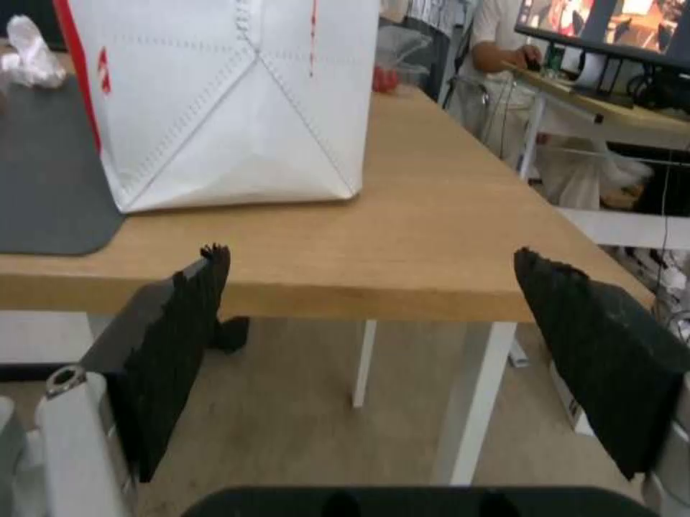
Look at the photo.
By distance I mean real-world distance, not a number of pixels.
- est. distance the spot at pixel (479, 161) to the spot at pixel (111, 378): 46.9 cm
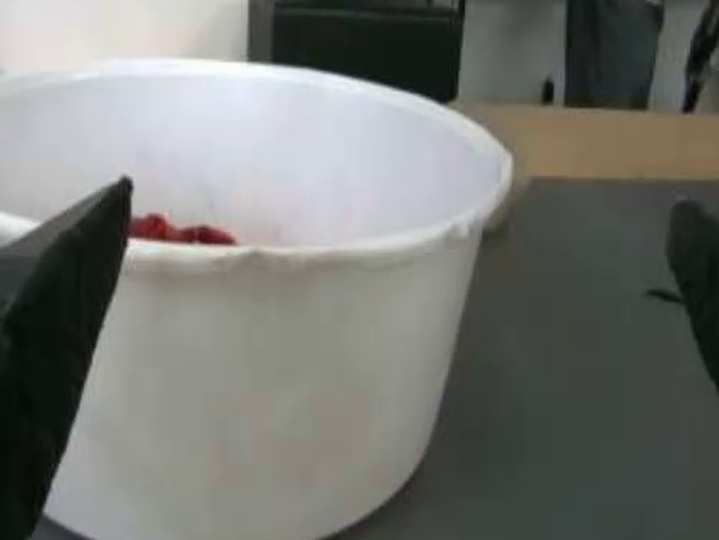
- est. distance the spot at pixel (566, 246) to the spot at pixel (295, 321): 33.7 cm
